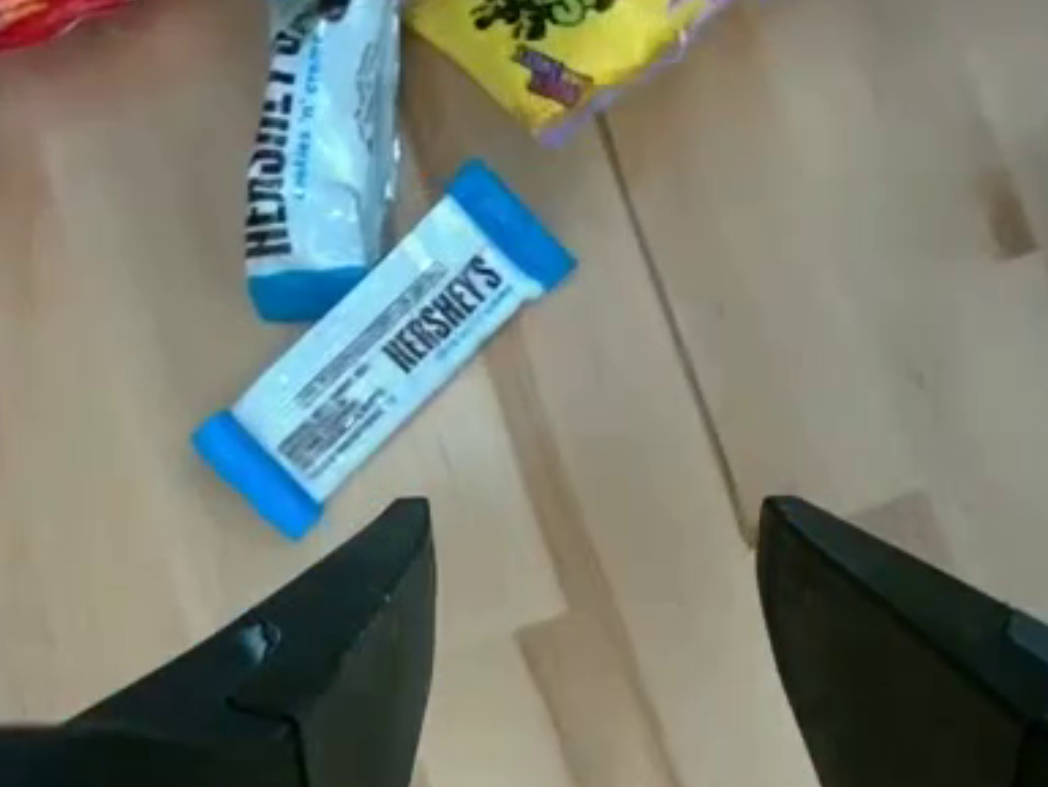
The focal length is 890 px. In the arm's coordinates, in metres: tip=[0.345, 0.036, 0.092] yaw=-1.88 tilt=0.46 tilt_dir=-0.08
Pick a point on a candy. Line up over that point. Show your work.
Candy: at (477, 260)
Where the gripper would land: (632, 516)
Error right in the picture ≈ -0.034 m
Error up in the picture ≈ 0.056 m
Picture right, in the arm's axes = (cos(yaw), sin(yaw)) = (cos(-1.88), sin(-1.88)) = (-0.304, -0.953)
Picture up, in the arm's axes = (-sin(yaw), cos(yaw)) = (0.953, -0.304)
Move = error right × picture right + error up × picture up = -0.034 × (-0.304, -0.953) + 0.056 × (0.953, -0.304) = (0.064, 0.015) m
Goal = tip + move = (0.345, 0.036) + (0.064, 0.015) = (0.409, 0.051) m
Distance to move = √(0.064² + 0.015²) = 0.066 m
Lined up already (within 0.02 m)? 0.066 ≥ 0.02, so no
